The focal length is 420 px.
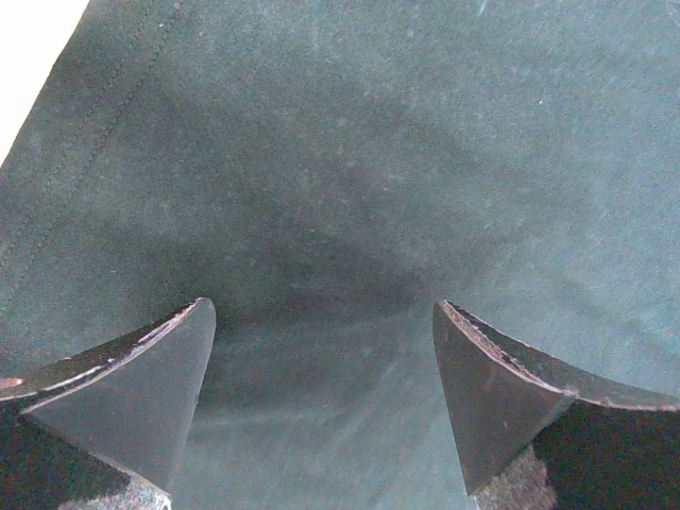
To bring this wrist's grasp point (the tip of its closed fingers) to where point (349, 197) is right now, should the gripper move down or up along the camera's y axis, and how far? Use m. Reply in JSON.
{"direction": "up", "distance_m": 0.040}

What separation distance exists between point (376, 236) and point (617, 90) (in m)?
0.113

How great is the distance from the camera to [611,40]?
0.157 m

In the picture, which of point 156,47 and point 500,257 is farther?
point 500,257

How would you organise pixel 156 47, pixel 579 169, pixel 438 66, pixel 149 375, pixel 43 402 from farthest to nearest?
1. pixel 579 169
2. pixel 438 66
3. pixel 156 47
4. pixel 149 375
5. pixel 43 402

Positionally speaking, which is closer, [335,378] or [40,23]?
[40,23]

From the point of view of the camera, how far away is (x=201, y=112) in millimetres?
133

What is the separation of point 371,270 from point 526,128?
8.1cm

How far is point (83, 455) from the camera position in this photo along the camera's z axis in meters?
0.073

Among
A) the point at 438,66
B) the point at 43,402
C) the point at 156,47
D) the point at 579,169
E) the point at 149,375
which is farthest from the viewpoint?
the point at 579,169

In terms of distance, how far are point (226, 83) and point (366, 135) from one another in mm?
49

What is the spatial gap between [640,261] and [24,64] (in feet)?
0.803

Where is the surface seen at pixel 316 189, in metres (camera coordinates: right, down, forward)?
(-0.008, -0.025, 0.148)

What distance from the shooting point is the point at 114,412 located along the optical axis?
8.3 centimetres

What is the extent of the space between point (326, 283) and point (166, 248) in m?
0.058

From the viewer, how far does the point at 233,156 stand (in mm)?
139

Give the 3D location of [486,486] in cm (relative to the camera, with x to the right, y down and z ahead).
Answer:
(3.4, 5.2, 9.5)

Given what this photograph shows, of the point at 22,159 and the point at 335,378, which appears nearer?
the point at 22,159

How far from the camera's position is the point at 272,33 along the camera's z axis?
0.432 ft

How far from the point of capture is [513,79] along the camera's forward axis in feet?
0.502

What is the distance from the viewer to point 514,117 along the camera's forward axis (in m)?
0.157

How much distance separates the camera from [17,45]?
114 millimetres

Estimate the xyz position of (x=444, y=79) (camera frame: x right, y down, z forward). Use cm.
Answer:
(3.8, -6.4, 14.8)

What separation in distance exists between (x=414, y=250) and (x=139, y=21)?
119mm

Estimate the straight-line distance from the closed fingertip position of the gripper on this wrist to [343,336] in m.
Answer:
0.024

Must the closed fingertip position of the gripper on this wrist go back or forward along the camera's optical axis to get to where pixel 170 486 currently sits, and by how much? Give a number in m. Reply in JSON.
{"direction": "back", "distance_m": 0.037}

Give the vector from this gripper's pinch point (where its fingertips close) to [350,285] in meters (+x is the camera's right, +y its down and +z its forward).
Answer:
(0.010, -0.007, 0.012)
